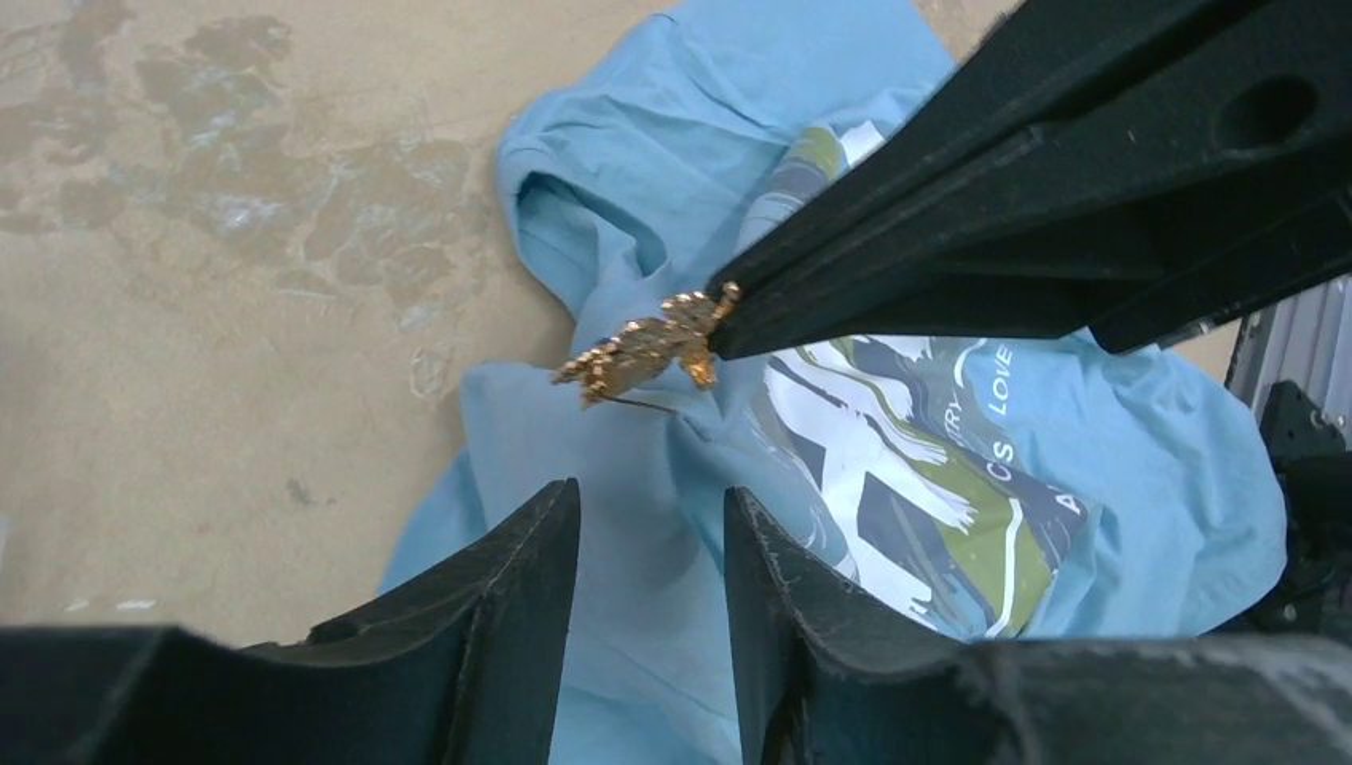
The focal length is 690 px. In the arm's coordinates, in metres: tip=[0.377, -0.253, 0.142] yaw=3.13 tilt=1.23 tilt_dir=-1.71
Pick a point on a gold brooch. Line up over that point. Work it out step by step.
Gold brooch: pixel (627, 359)
Spot straight below the gripper: (540, 563)
Error right in the image ≈ -0.018 m (as if seen from straight overhead; perspective puts the point's pixel right of the landing spot)
Error up in the image ≈ 0.014 m
Image right, in the arm's axes = (cos(yaw), sin(yaw)) = (cos(3.13), sin(3.13)) = (-1.000, 0.012)
Image up, in the arm's axes = (-sin(yaw), cos(yaw)) = (-0.012, -1.000)
Move = error right × image right + error up × image up = -0.018 × (-1.000, 0.012) + 0.014 × (-0.012, -1.000) = (0.018, -0.014) m
Target = tip + move = (0.377, -0.253) + (0.018, -0.014) = (0.395, -0.267) m
Length of the move = √(0.018² + (-0.014)²) = 0.023 m
Lined up before the move (within 0.02 m)? 0.023 ≥ 0.02, so no
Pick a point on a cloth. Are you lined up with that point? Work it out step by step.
Cloth: pixel (640, 152)
Spot straight below the gripper: (540, 563)
Error right in the image ≈ 0.030 m
Error up in the image ≈ 0.191 m
Image right, in the arm's axes = (cos(yaw), sin(yaw)) = (cos(3.13), sin(3.13)) = (-1.000, 0.012)
Image up, in the arm's axes = (-sin(yaw), cos(yaw)) = (-0.012, -1.000)
Move = error right × image right + error up × image up = 0.030 × (-1.000, 0.012) + 0.191 × (-0.012, -1.000) = (-0.032, -0.191) m
Target = tip + move = (0.377, -0.253) + (-0.032, -0.191) = (0.345, -0.444) m
Length of the move = √((-0.032)² + (-0.191)²) = 0.194 m
Lined up (within 0.02 m)? 0.194 ≥ 0.02, so no
